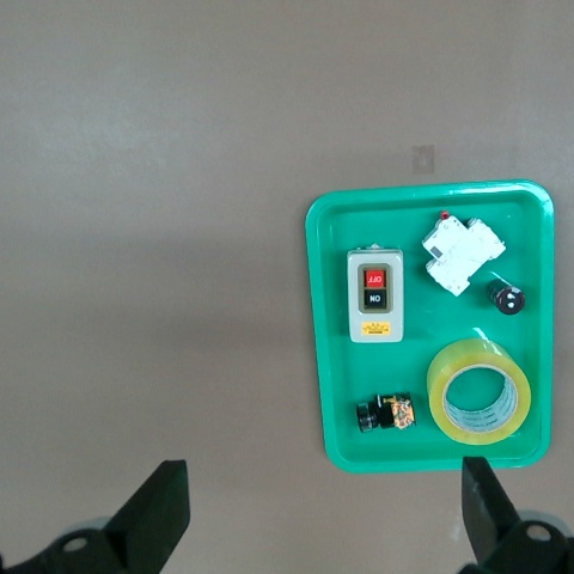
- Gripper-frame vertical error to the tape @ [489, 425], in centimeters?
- 12 cm down.
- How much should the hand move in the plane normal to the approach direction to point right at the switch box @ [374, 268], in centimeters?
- 3 cm to the right; 6 cm up.
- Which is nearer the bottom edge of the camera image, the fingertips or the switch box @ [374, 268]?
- The fingertips.
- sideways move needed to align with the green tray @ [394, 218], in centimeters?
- 5 cm to the right.
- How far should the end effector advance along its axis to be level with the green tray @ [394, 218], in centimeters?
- Approximately 36 cm.
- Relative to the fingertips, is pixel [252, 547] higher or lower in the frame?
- Lower.
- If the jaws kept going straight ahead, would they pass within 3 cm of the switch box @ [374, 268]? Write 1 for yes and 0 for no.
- 0
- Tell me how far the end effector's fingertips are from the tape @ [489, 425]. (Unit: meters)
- Approximately 0.41 m.
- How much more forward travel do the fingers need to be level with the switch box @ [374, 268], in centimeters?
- Approximately 32 cm.
